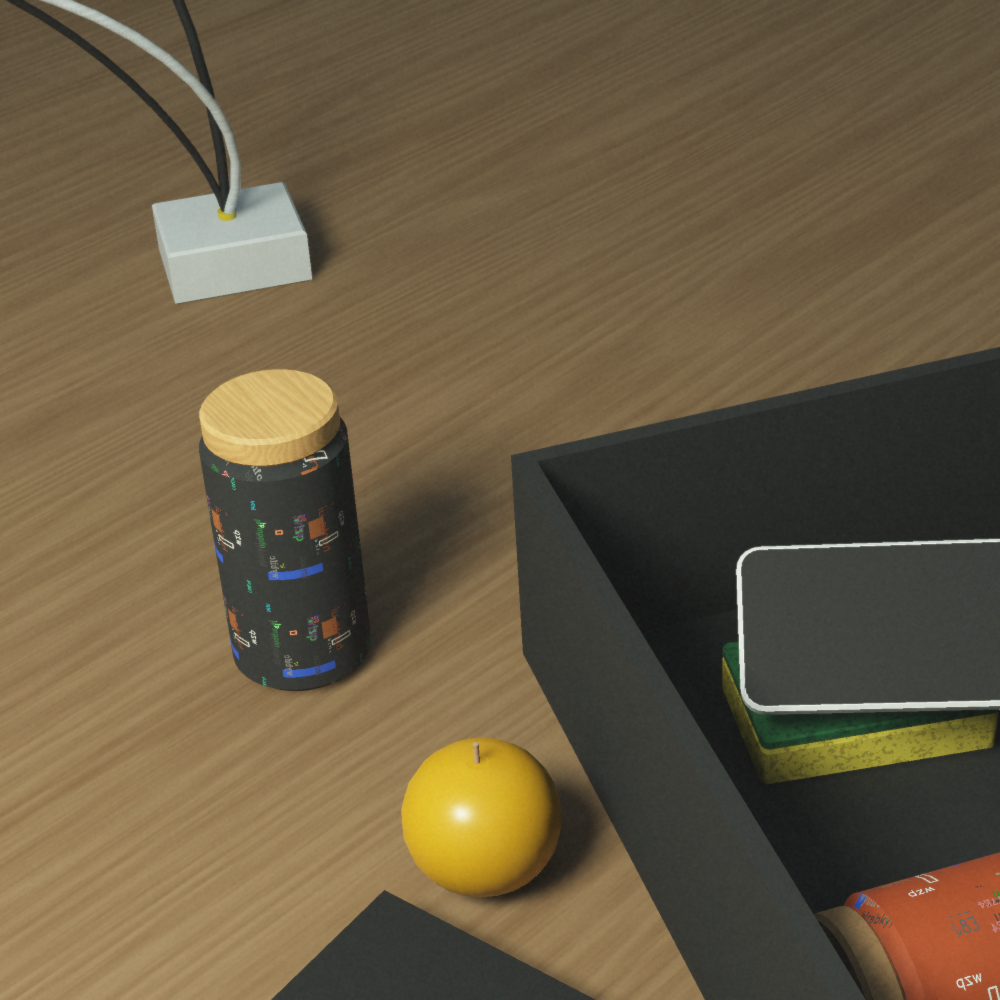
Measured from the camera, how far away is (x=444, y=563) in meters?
1.091

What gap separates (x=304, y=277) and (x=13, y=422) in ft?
0.745

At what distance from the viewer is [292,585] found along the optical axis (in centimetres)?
96.6

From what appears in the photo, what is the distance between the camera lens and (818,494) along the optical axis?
1.016m

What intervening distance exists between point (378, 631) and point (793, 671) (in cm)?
24.1

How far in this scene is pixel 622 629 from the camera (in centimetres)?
84.6

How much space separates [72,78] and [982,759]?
1.026 metres

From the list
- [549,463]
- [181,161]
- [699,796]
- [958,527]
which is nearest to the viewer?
[699,796]

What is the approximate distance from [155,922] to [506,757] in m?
0.171

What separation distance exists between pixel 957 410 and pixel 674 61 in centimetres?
68.5

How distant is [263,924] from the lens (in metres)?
0.884

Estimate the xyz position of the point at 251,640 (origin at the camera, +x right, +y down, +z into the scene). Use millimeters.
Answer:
(-121, 68, 992)

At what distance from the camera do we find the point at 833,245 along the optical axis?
53.45 inches

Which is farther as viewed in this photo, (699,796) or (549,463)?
(549,463)

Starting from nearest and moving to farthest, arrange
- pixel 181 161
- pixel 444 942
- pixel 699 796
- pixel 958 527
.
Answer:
pixel 699 796 < pixel 444 942 < pixel 958 527 < pixel 181 161

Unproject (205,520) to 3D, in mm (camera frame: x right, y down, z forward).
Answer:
(-164, 11, 1136)

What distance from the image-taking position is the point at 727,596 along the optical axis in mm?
1034

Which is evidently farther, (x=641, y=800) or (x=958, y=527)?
(x=958, y=527)

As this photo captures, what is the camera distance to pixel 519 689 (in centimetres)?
100.3

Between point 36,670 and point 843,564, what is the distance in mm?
411

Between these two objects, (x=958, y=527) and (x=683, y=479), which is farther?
(x=958, y=527)

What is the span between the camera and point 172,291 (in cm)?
134.1

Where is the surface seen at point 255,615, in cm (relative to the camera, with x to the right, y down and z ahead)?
(-11.7, 5.5, 98.0)
